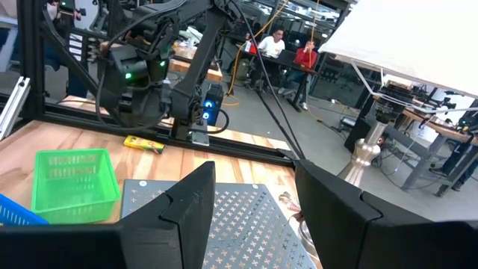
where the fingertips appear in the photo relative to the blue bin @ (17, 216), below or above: above
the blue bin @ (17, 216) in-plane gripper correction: 29.5 centimetres left, 15.5 centimetres down
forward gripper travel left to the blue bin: 15.8 centimetres
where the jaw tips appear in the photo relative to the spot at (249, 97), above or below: below
